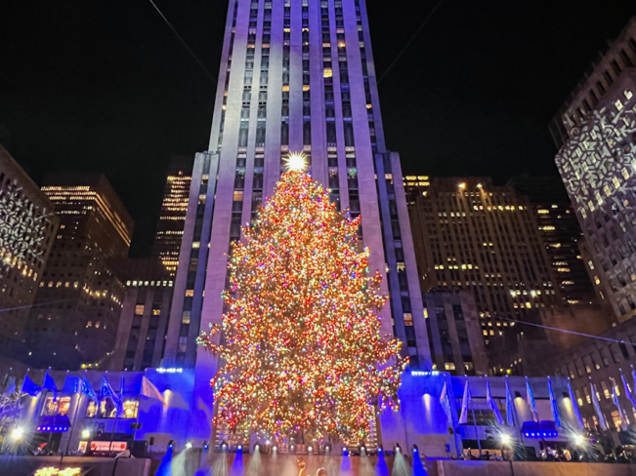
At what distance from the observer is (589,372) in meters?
59.1

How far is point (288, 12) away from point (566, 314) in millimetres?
61520

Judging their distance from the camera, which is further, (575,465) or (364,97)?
(364,97)

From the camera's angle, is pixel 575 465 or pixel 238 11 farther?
pixel 238 11

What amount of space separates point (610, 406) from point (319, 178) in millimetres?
45784

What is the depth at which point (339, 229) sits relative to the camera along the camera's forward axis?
22858mm

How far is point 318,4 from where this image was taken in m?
57.9

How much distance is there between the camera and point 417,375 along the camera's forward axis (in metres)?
34.9

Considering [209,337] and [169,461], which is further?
[209,337]

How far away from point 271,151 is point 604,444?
38.5 metres

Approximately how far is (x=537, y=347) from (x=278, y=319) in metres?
65.8

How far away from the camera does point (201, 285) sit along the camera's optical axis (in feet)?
127

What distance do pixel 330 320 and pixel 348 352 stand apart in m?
1.67

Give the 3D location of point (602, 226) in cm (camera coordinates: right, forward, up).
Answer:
(4192, 6591, 169)

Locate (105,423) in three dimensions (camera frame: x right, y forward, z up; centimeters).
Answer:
(-1866, 3473, -1627)

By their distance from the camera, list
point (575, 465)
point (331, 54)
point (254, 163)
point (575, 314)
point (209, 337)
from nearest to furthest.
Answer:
point (575, 465), point (209, 337), point (254, 163), point (331, 54), point (575, 314)

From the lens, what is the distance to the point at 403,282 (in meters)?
40.8

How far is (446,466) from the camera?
16.6 meters

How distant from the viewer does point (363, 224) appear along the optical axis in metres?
40.8

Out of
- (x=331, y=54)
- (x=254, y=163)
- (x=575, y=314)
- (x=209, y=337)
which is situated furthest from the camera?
(x=575, y=314)

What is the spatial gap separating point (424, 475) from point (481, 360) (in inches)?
2095

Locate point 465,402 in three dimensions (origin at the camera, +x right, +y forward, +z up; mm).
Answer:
(8659, 25594, -9778)

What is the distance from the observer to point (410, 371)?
35.3m
